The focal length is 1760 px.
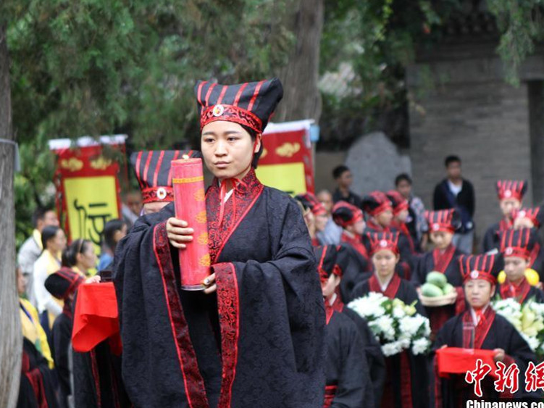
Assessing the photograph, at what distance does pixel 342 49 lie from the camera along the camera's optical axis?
2734 cm

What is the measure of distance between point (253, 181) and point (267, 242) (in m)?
0.28

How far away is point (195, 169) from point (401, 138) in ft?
61.0

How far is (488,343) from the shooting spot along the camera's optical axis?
11427 millimetres

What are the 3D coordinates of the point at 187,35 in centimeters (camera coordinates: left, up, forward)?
(69, 136, 1424)

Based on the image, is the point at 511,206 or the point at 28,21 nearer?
the point at 28,21

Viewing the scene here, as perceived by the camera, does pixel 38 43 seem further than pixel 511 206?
No

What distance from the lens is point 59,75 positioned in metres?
11.2

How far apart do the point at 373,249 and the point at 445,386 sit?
254cm

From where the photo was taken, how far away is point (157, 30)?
1442 centimetres

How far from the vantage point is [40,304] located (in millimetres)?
14039

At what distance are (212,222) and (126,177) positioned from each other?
10.5 meters

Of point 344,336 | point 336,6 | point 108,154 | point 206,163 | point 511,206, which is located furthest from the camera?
point 336,6

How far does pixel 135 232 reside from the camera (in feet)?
21.9

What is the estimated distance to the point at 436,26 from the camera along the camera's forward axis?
23165 millimetres

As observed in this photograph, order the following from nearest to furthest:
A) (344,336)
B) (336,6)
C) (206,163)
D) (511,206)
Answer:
(206,163), (344,336), (511,206), (336,6)

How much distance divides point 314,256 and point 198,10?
5.34 meters

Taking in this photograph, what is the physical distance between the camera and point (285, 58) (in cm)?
1581

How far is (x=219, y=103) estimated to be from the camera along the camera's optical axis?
6.61 m

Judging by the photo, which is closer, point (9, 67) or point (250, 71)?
point (9, 67)

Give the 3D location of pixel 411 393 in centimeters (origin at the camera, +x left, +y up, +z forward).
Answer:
(-104, -141, 1310)

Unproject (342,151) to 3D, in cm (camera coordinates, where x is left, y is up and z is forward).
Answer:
(-99, 74, 2464)

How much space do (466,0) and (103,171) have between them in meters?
8.20
